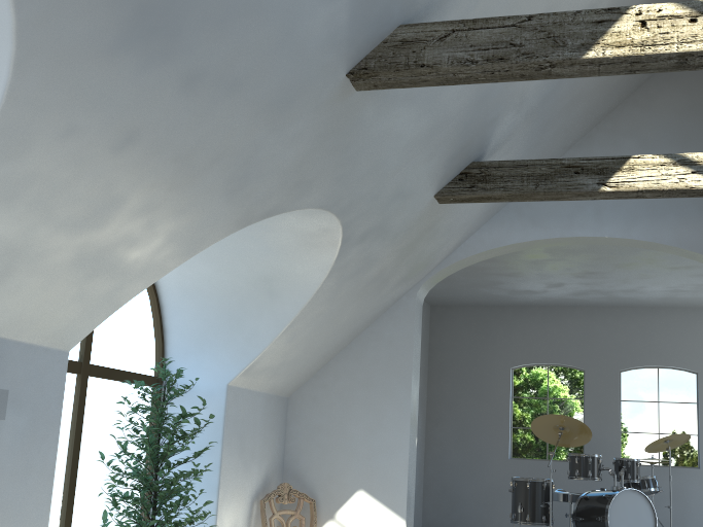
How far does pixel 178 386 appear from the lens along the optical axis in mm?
6397

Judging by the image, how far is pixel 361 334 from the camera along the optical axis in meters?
7.32

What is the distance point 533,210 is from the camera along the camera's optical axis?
7.12m

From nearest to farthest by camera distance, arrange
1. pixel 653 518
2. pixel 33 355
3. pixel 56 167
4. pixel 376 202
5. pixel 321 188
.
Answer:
pixel 56 167 < pixel 33 355 < pixel 321 188 < pixel 376 202 < pixel 653 518

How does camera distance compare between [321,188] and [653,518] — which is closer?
[321,188]

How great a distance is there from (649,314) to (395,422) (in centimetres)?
579

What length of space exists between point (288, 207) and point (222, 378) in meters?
1.90

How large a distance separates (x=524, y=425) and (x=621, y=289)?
239cm

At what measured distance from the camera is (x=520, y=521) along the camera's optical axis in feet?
30.8

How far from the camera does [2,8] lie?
276 cm

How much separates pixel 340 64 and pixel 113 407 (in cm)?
293

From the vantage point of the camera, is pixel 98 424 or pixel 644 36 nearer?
pixel 644 36

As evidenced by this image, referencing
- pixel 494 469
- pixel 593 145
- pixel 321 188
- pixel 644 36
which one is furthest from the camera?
pixel 494 469

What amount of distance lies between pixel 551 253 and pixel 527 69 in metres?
5.21

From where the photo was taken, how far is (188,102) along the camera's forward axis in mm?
3635

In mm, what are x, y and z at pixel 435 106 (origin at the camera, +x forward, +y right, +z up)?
(5064, 469, 872)

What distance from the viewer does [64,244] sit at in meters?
3.83

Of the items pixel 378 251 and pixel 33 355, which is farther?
pixel 378 251

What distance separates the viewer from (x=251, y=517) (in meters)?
6.66

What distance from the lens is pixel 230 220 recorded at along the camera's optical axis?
4.57 meters

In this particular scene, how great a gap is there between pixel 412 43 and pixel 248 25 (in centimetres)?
94

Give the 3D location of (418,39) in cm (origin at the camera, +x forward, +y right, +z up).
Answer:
(415, 30, 102)

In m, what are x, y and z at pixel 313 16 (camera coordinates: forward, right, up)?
(3.73, -0.15, 1.00)
